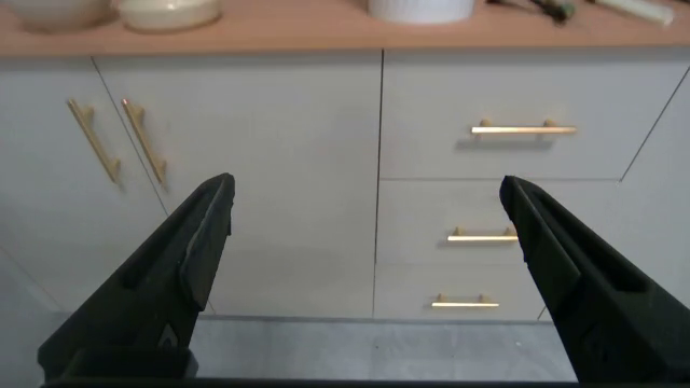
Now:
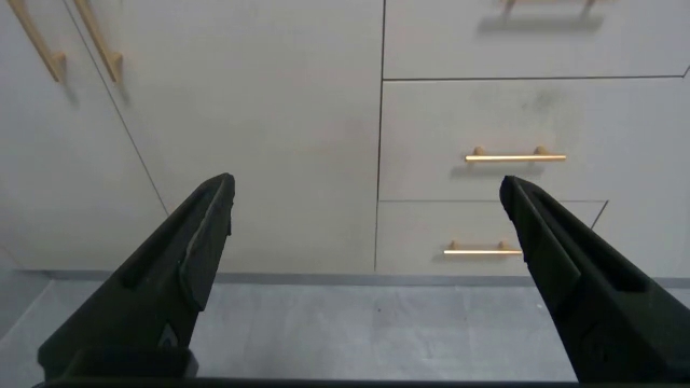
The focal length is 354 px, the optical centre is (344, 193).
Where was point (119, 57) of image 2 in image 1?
[163, 163]
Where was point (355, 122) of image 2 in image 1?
[356, 208]
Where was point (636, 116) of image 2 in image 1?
[588, 206]
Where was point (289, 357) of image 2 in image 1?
out of view
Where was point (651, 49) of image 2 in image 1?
[594, 161]
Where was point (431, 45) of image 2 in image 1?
[418, 158]
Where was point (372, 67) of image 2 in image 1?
[370, 171]
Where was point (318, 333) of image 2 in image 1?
[323, 367]
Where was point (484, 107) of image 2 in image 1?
[463, 199]
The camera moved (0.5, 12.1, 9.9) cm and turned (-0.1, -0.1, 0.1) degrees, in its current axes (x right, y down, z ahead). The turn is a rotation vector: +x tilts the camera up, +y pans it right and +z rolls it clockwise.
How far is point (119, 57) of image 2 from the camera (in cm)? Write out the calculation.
In image 1: (163, 163)
Lens distortion: small
With the camera's turn undone = (163, 163) rotated by (0.1, 0.1, -0.1) degrees = (164, 163)
Parallax in y = 163 - 57 = 106 px
Pixels from centre = 163 - 193 = -30 px
Depth = (focal length * move down - pixels from centre * move ahead) / parallax = (354 * 12.1 - (-30) * 9.9) / 106 = (4283.4 - (-297)) / 106 = 4580.4 / 106 = 43.2 cm
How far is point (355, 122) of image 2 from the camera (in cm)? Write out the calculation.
In image 1: (356, 208)
Lens distortion: small
With the camera's turn undone = (356, 208) rotated by (0.1, 0.1, -0.1) degrees = (357, 207)
Parallax in y = 207 - 122 = 85 px
Pixels from centre = 207 - 193 = 14 px
Depth = (focal length * move down - pixels from centre * move ahead) / parallax = (354 * 12.1 - 14 * 9.9) / 85 = (4283.4 - 138.6) / 85 = 4144.8 / 85 = 48.8 cm
